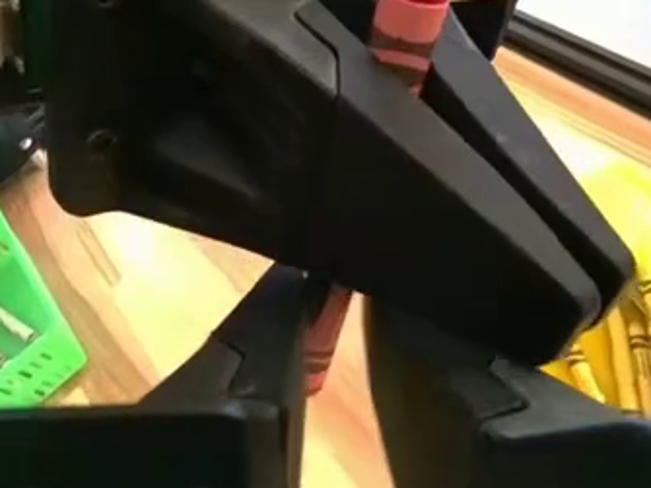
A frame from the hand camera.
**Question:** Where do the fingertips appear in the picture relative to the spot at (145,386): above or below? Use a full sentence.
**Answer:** In the picture, the fingertips are above the spot at (145,386).

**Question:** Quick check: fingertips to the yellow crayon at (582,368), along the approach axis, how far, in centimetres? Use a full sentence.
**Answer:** Counting only the direction the gripper points, the yellow crayon at (582,368) is ahead of the jaw tips by 15.0 cm.

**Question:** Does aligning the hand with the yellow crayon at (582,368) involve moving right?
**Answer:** yes

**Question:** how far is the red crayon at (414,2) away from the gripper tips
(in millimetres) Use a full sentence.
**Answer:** The separation between the fingertips and the red crayon at (414,2) measures 51 mm.

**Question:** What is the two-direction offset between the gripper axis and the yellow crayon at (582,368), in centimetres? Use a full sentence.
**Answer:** To center the yellow crayon at (582,368) on the tool axis, the gripper moves 12.7 cm right and 13.0 cm down.

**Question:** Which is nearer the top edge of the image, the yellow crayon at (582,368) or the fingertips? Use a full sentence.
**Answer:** The fingertips are nearer the top of the image than the yellow crayon at (582,368).

